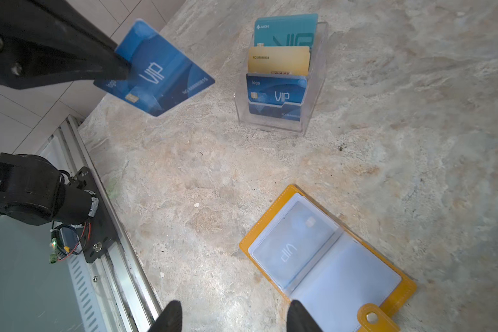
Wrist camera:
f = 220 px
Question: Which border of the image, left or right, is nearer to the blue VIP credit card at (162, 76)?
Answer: left

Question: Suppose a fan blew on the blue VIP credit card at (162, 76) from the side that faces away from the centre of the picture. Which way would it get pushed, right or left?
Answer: right

